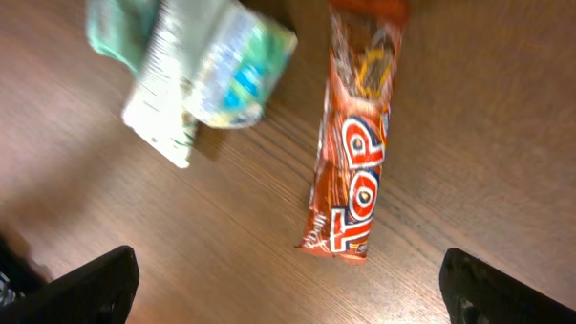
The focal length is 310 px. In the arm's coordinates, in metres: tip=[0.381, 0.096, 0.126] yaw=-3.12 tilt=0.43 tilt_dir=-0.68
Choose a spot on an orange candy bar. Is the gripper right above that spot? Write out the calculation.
Orange candy bar: at (358, 162)
Going straight down, the gripper lands at: (347, 179)
Gap right in the picture ≈ 0.006 m
Gap up in the picture ≈ 0.013 m
Picture right, in the arm's axes = (cos(yaw), sin(yaw)) = (cos(-3.12), sin(-3.12)) = (-1.000, -0.022)
Picture up, in the arm's axes = (-sin(yaw), cos(yaw)) = (0.022, -1.000)
Move = gap right × picture right + gap up × picture up = 0.006 × (-1.000, -0.022) + 0.013 × (0.022, -1.000) = (-0.006, -0.013) m
New position = tip + move = (0.381, 0.096) + (-0.006, -0.013) = (0.375, 0.083) m
Length of the move = √((-0.006)² + (-0.013)²) = 0.014 m
Lined up (within 0.02 m)? 0.014 < 0.02, so yes
